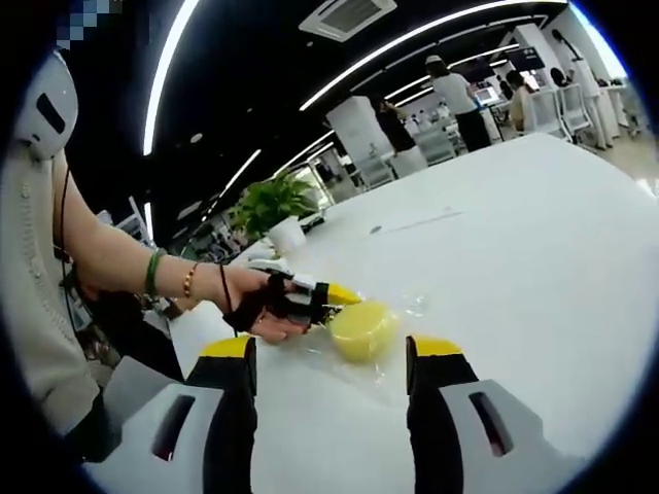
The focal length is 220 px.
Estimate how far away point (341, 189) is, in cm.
556.2
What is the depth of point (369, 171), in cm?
363.6
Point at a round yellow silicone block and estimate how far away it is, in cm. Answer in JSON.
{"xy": [365, 328], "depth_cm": 22.5}
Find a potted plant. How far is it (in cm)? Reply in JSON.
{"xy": [271, 206], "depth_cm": 83.5}
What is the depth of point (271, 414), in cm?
20.6
